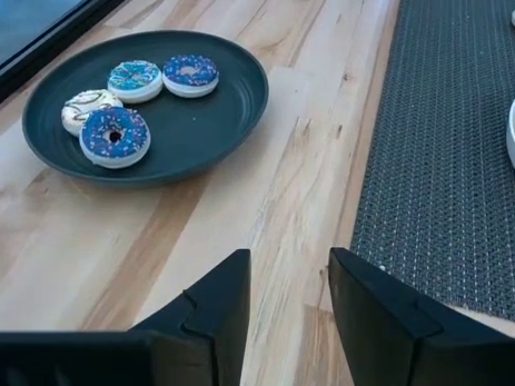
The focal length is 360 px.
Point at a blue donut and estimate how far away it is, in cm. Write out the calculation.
Pixel: (188, 70)
Edges: (164, 70), (216, 70)
Size in pixels = 216 - 164 = 52 px
True size ≈ 4.6 cm
Depth = focal length · true size / size in pixels = 360 · 4.6 / 52 = 31.8 cm
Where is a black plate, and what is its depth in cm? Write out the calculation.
Pixel: (201, 127)
Edges: (26, 108), (264, 108)
Size in pixels = 264 - 26 = 238 px
True size ≈ 18.7 cm
Depth = focal length · true size / size in pixels = 360 · 18.7 / 238 = 28.3 cm
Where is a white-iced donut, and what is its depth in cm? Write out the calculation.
Pixel: (90, 100)
Edges: (62, 125), (110, 92)
Size in pixels = √((110 - 62)² + (125 - 92)²) = 58 px
True size ≈ 4.6 cm
Depth = focal length · true size / size in pixels = 360 · 4.6 / 58 = 28.6 cm
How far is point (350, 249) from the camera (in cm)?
22.8
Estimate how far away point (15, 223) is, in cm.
24.6
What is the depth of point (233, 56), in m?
0.328
